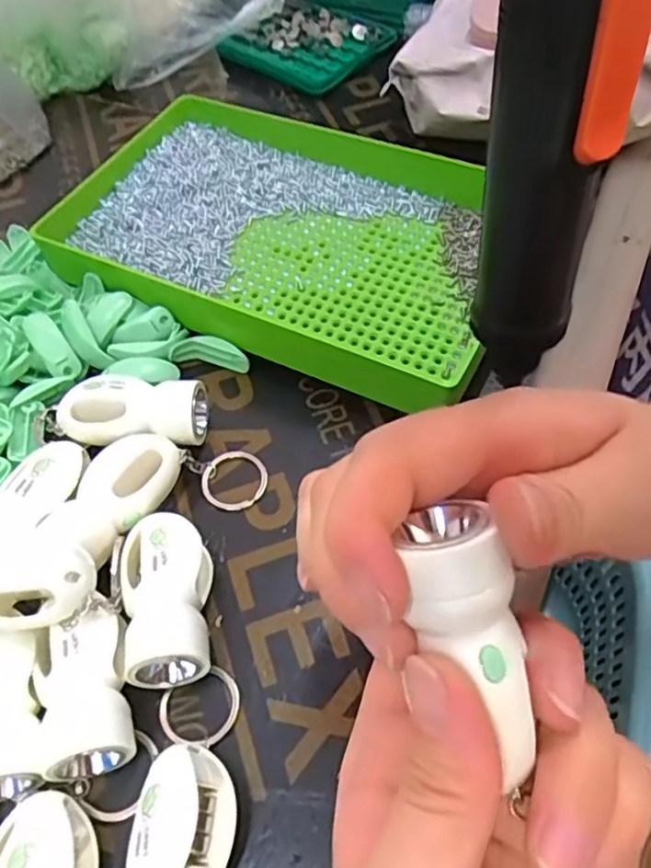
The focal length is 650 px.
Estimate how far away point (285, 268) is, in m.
0.340
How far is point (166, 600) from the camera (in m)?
0.237
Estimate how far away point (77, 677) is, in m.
0.220
